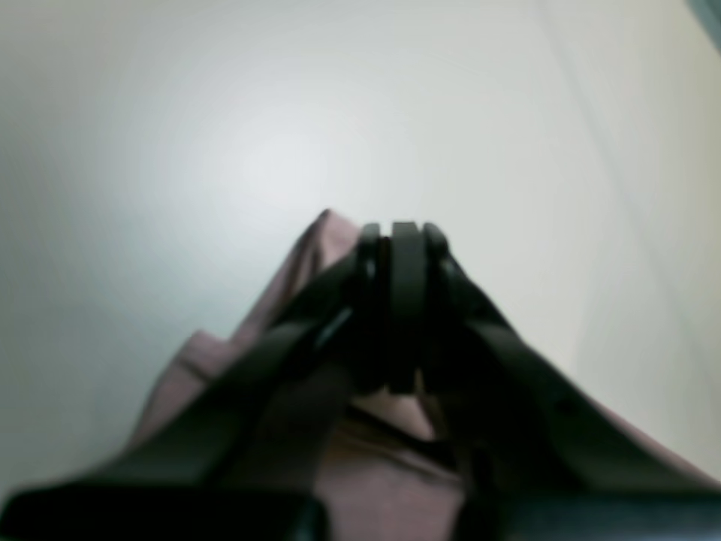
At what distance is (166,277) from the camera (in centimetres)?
16.6

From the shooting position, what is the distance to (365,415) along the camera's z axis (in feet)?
0.604

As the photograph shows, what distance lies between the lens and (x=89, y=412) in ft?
0.485

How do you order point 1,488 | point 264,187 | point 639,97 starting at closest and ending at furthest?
1. point 1,488
2. point 264,187
3. point 639,97

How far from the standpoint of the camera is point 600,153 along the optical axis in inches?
11.85

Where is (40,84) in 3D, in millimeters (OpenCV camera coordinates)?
(-119, -70, 161)

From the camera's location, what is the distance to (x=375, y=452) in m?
0.183

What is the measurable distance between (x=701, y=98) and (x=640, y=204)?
20.4 cm

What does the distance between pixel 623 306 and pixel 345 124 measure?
232 mm

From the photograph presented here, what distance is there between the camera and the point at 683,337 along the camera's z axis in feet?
1.006

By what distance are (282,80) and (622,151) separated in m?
0.275

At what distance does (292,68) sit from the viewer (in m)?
0.206

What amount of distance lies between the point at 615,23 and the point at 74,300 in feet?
1.455

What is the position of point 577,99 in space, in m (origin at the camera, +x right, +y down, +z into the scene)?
(0.167, -0.131, 0.301)

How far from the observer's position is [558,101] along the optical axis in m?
0.290

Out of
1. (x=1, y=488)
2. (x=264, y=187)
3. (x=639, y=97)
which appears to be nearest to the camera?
(x=1, y=488)

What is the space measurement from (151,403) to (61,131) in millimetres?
108

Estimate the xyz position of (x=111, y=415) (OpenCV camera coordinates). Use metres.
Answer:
(-0.087, 0.051, 0.150)

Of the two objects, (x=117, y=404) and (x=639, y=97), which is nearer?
(x=117, y=404)

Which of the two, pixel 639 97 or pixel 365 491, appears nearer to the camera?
pixel 365 491

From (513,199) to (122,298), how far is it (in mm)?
214

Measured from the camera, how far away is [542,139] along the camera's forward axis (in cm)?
27.4
